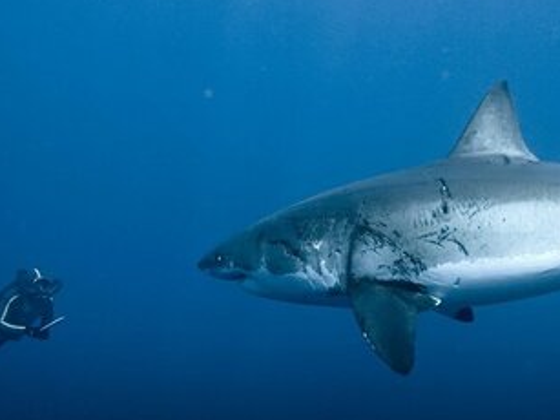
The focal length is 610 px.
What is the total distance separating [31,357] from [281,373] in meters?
21.0

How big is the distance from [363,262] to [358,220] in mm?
357

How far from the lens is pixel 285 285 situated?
5.25 meters

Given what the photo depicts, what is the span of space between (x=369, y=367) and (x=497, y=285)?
2809 cm

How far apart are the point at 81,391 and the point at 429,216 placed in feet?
84.6

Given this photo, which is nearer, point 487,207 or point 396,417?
point 487,207

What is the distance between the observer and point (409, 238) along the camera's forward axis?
15.7ft

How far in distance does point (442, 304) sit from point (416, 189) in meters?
0.98

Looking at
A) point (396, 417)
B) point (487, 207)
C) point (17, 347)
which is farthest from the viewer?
point (17, 347)

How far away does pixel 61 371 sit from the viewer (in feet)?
122

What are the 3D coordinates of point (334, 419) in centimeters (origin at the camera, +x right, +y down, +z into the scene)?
(156, 588, 1690)

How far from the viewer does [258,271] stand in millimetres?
5306

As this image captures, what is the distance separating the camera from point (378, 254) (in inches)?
189

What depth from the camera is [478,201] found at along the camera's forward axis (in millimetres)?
4794

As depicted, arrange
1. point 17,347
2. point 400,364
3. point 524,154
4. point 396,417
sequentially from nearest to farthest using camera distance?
point 400,364 < point 524,154 < point 396,417 < point 17,347

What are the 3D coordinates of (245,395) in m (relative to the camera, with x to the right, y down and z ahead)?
(-1.35, 7.41, 24.31)

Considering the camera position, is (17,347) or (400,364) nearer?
(400,364)

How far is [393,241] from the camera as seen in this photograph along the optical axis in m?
4.79

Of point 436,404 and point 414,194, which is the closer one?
point 414,194

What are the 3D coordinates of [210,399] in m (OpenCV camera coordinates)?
(-2.59, 7.15, 23.10)

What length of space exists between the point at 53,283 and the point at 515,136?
10667 millimetres

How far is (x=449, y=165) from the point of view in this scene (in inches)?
215

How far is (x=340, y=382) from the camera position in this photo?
87.6 ft
